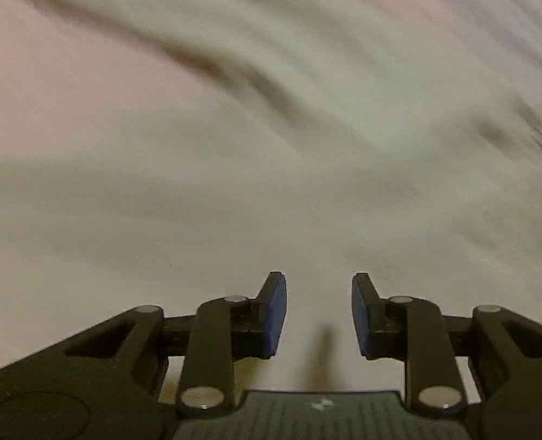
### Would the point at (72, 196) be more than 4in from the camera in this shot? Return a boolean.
true

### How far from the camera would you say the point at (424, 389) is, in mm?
The depth is 62mm.

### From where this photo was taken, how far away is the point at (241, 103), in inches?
8.3in or so.

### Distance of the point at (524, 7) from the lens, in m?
It's 0.334m away.

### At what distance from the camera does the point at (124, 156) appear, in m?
That's 0.190m.

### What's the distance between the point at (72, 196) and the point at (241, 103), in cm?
Close to 10.1cm.

